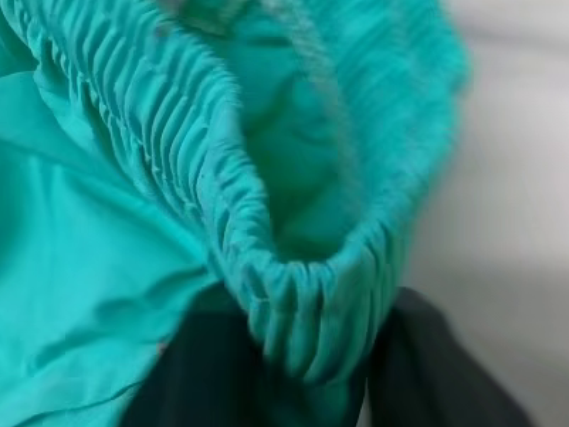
The distance from the camera to the spot at <30, 380> minus the distance to the spot at <192, 328> comes out to 53 mm.
Seen from the camera, the spot at <371, 227> lies at a depth of 74 mm.
The spot at <302, 67> and the spot at <149, 50> sit about 32 mm from each other.
Measured from the camera, the spot at <302, 67> is 113 mm away.
The depth of the spot at <149, 50> is 94 mm.
The straight-line distance between the spot at <371, 227> and the spot at <124, 329> is 69 mm.
The spot at <84, 68> and the spot at <192, 328> sit about 59 mm from each other.
The camera sees the spot at <84, 68> at a depth of 103 mm.
